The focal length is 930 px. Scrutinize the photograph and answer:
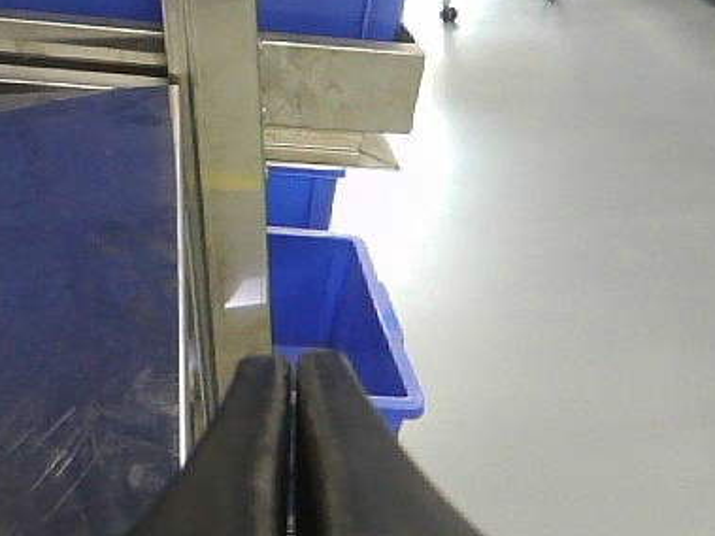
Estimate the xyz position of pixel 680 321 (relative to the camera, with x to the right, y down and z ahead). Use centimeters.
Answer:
(57.3, 9.3, 174.5)

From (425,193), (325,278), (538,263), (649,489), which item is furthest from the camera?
(425,193)

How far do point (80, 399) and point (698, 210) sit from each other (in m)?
1.956

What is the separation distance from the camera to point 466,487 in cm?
138.0

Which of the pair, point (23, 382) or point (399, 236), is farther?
point (399, 236)

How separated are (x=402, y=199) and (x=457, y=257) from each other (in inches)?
10.54

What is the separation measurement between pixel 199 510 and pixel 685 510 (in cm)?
139.5

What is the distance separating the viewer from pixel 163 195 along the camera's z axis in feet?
1.612

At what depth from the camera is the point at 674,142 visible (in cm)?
241.6

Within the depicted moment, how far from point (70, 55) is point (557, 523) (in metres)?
0.971

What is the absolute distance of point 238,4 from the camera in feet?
1.976

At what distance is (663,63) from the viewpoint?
9.527 ft

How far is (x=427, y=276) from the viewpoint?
6.102ft

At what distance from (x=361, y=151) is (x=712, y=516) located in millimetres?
878

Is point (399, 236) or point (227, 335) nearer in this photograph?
point (227, 335)

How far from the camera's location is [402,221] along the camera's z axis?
204.9 cm

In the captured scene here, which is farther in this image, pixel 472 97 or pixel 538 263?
pixel 472 97

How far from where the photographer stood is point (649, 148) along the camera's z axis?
2382 mm

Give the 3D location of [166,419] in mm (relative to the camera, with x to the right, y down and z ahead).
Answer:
(-71, 56, 346)

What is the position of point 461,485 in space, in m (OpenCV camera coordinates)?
(0.145, 0.309, 1.383)

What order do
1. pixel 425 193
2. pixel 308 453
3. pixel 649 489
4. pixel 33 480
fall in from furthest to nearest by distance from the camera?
pixel 425 193 → pixel 649 489 → pixel 33 480 → pixel 308 453

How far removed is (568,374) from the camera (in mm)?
1606

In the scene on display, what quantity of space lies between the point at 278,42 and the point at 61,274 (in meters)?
0.322
